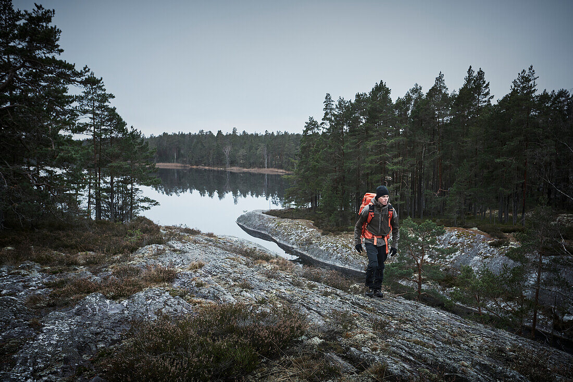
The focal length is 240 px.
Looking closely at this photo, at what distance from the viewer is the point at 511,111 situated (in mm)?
23156

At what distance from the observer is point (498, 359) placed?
191 inches

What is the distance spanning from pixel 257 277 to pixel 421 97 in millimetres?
32975

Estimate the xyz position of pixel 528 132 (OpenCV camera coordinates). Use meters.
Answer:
(21.40, -5.19, 21.03)

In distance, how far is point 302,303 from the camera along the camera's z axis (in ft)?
20.8

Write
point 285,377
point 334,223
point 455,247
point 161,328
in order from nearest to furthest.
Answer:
point 285,377 < point 161,328 < point 455,247 < point 334,223

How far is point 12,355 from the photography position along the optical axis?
3.37 metres

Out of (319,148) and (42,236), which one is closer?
(42,236)

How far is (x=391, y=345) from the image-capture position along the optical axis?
4570 mm

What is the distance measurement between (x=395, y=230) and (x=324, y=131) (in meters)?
25.8

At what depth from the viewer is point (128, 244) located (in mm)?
9883

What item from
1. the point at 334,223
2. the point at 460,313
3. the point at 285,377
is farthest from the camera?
the point at 334,223

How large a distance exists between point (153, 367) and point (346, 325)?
363 centimetres

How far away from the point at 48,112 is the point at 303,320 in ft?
44.6

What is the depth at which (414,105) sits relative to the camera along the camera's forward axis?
3019 cm

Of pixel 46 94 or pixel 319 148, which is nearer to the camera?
pixel 46 94

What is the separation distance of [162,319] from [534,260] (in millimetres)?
16213

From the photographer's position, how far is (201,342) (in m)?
3.51

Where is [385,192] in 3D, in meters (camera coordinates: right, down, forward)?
(3.02, 0.03, 7.29)

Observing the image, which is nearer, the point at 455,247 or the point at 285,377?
the point at 285,377

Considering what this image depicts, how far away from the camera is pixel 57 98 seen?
1055 cm

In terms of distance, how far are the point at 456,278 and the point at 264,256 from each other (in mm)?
15333

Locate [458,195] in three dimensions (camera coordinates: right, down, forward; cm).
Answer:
(1868, 51, 2594)
